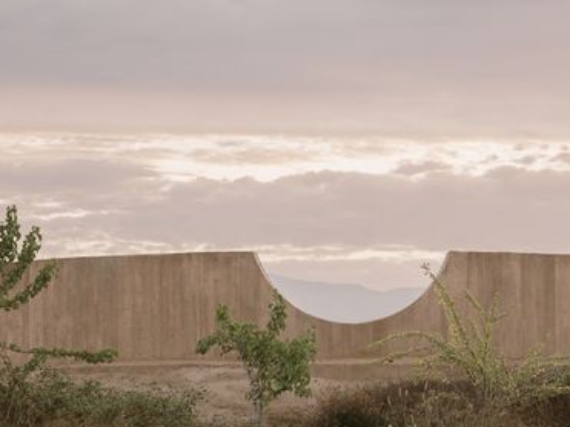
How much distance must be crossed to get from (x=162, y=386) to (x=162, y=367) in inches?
32.5

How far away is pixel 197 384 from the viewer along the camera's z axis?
14.6 metres

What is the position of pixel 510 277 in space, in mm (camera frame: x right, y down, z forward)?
(2655, 752, 15604)

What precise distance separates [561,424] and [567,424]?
0.07 meters

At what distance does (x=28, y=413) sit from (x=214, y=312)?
569 centimetres

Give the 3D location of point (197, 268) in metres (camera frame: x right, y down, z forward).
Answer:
(-1.03, 0.65, 15.85)

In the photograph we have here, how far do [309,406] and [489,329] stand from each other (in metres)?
1.94

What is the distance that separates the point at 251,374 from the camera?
39.6 ft

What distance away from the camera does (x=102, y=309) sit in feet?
53.2

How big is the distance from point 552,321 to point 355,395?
5015mm

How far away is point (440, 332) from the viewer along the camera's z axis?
15.3 meters

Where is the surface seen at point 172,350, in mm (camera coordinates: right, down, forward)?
(-1331, 1642, 15964)

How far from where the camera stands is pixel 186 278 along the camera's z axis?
52.1ft

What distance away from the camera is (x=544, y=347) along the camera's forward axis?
15490 millimetres

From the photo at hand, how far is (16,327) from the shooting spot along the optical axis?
1659 cm

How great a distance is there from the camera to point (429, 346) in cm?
1516

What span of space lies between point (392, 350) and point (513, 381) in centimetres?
437

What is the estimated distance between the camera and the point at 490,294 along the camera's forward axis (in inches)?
609
